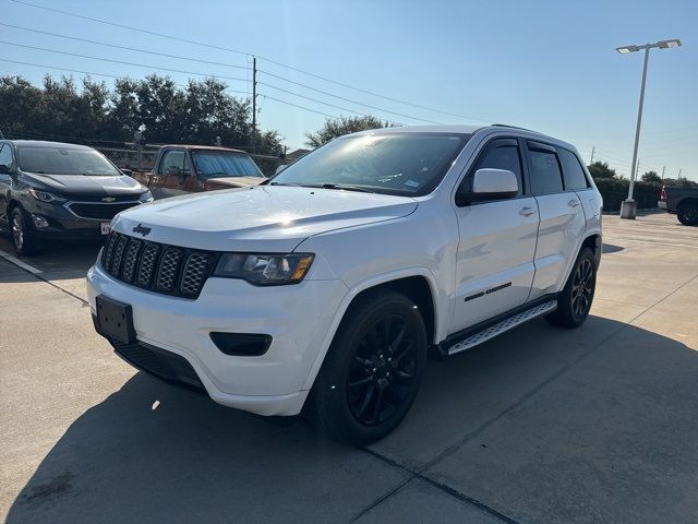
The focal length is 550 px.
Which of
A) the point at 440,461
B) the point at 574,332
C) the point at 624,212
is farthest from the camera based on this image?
the point at 624,212

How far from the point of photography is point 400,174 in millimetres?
3633

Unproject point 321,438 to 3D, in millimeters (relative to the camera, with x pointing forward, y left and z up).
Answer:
(3125, 158, -998)

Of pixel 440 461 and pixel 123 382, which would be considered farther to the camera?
pixel 123 382

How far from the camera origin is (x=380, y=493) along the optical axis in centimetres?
260

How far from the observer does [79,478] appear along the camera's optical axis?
8.70 feet

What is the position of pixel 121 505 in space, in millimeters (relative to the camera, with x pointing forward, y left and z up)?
(2453, 1012, -1085)

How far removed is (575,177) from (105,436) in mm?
4543

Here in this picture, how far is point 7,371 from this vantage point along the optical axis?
385 centimetres

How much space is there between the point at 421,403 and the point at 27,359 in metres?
2.90

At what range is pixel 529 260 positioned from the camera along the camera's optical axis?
4223mm

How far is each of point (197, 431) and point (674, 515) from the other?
7.96 feet

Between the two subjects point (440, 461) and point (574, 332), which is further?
point (574, 332)

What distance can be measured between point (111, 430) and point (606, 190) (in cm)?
2915

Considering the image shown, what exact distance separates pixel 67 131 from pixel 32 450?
45.4m

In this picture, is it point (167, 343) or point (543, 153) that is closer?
point (167, 343)

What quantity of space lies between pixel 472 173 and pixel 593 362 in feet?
6.57

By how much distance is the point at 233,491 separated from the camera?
259cm

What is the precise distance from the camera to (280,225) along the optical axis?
2711 millimetres

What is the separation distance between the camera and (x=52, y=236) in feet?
24.0

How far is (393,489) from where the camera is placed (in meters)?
2.63

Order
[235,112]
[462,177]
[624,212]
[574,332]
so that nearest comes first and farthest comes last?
[462,177] → [574,332] → [624,212] → [235,112]

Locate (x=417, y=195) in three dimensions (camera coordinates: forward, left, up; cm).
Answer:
(333, -41, 40)
